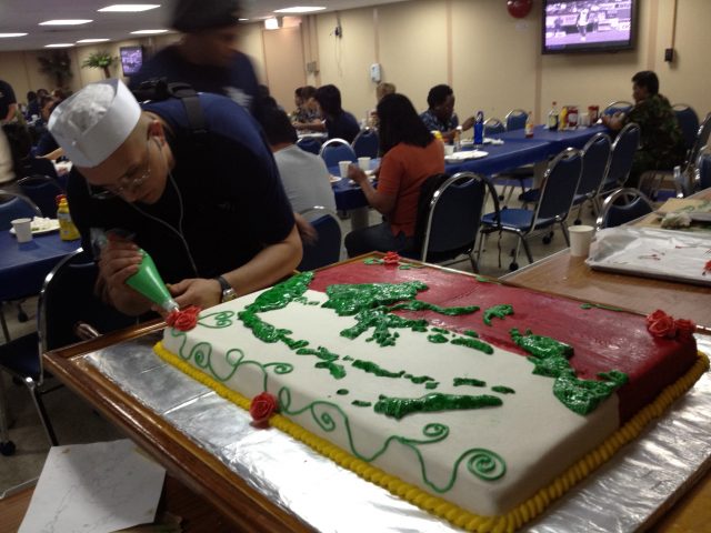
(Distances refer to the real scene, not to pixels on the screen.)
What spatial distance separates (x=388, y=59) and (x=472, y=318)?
8.45 metres

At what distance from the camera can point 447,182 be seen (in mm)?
2746

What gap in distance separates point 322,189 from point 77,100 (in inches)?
67.1

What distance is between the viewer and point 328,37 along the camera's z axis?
979cm

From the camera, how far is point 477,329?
1.13 m

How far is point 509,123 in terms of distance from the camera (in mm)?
6445

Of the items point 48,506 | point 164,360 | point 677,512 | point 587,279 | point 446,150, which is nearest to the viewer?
point 677,512

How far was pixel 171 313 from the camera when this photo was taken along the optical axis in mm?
1269

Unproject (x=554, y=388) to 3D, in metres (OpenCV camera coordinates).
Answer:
(0.28, 0.17, 0.90)

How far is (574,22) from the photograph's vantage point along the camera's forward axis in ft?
22.2

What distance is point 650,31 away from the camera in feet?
21.0

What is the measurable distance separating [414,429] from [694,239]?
1.45 metres

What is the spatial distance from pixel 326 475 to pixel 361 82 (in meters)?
9.18

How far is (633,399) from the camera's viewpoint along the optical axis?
36.8 inches

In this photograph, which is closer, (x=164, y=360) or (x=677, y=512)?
(x=677, y=512)

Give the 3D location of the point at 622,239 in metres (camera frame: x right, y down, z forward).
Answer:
(0.81, -0.08, 1.93)

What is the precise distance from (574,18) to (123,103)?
6596 mm

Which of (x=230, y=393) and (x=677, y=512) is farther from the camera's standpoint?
(x=230, y=393)

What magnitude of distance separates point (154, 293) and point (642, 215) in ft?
6.20

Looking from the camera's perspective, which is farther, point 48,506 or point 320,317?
point 320,317

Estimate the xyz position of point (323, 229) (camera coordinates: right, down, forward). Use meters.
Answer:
(-0.12, -0.14, 2.34)

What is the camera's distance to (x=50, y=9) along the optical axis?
723 centimetres

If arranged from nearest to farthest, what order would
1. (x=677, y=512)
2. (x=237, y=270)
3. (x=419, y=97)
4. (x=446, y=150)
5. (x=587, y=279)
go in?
(x=677, y=512), (x=237, y=270), (x=587, y=279), (x=446, y=150), (x=419, y=97)
